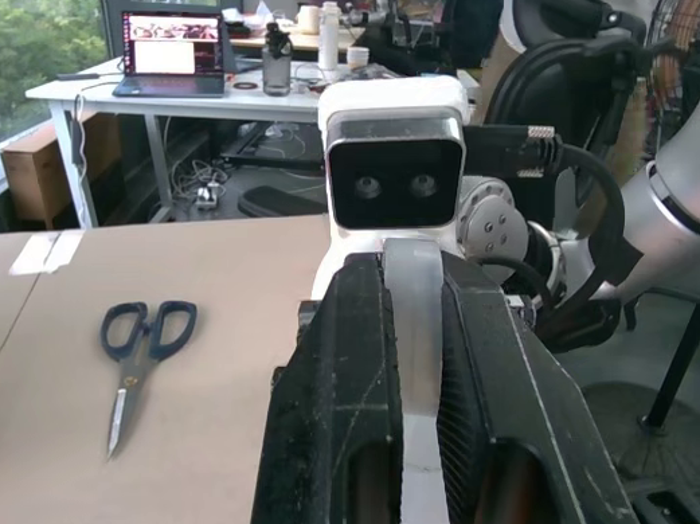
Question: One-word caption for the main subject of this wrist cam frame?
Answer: Gripper

Question: distance from camera to pixel (x=367, y=96) (centimetres)? Digits only.
Answer: 14.7

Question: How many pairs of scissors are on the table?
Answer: There is one pair of scissors on the table.

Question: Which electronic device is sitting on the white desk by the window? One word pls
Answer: Laptop

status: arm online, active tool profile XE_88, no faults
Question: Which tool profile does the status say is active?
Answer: Tool profile XE_88

Question: Camera distance of the point near (x=414, y=307) (centimetres)? Digits only.
Answer: 8.7

